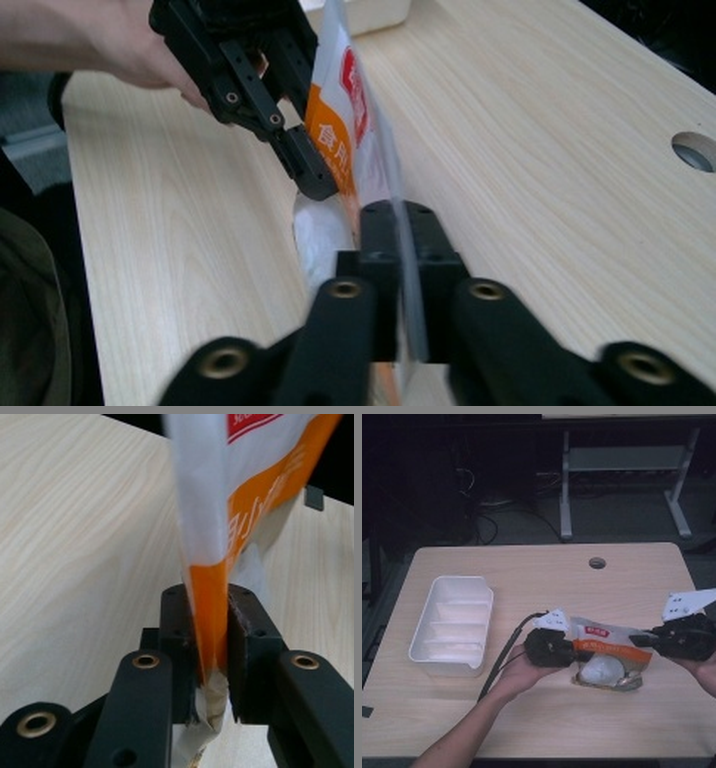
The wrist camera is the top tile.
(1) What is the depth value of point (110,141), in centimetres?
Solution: 33.1 centimetres.
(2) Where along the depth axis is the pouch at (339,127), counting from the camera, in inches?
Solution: That's 6.5 inches.
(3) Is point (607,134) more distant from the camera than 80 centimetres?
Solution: No
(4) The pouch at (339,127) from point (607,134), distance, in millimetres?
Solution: I get 300 millimetres.
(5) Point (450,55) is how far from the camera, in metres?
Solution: Depth: 0.398 metres.
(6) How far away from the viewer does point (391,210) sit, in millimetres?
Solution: About 102 millimetres.
